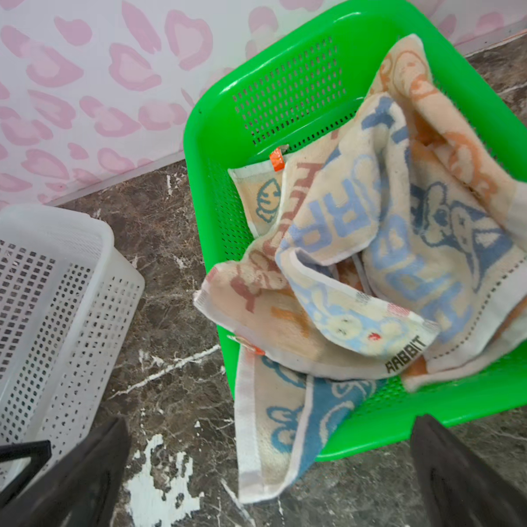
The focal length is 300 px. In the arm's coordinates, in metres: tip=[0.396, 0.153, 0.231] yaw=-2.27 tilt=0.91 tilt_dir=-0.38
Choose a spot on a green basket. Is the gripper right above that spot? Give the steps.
Green basket: pixel (294, 94)
Going straight down, the gripper lands at: (335, 409)
Gap right in the image ≈ -0.026 m
Gap up in the image ≈ 0.337 m
Image right, in the arm's axes = (cos(yaw), sin(yaw)) = (cos(-2.27), sin(-2.27)) = (-0.644, -0.765)
Image up, in the arm's axes = (-sin(yaw), cos(yaw)) = (0.765, -0.644)
Move = gap right × image right + gap up × image up = -0.026 × (-0.644, -0.765) + 0.337 × (0.765, -0.644) = (0.275, -0.197) m
Goal = tip + move = (0.396, 0.153) + (0.275, -0.197) = (0.671, -0.044) m
Distance to move = √(0.275² + (-0.197)²) = 0.338 m
Lined up (within 0.02 m)? 0.338 ≥ 0.02, so no
